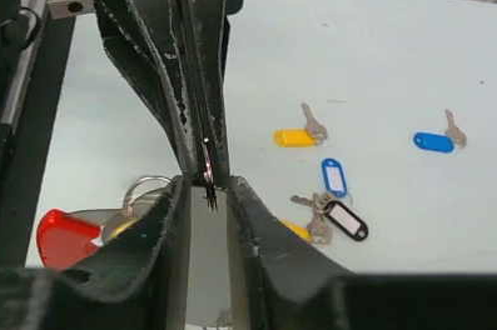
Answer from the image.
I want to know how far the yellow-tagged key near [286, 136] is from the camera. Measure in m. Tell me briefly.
About 0.526 meters from the camera.

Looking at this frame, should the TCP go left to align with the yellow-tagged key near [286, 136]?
no

